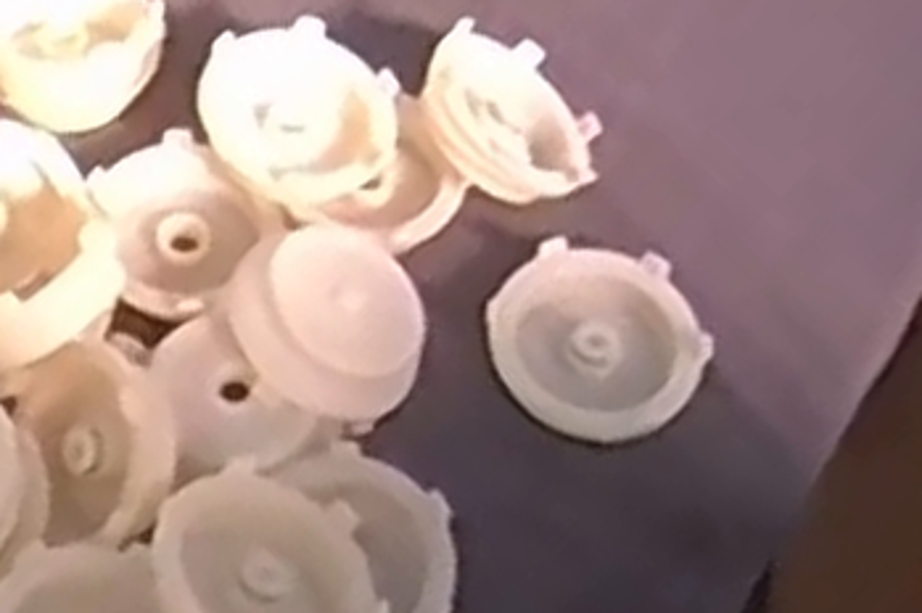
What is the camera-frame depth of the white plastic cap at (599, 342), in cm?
48.4
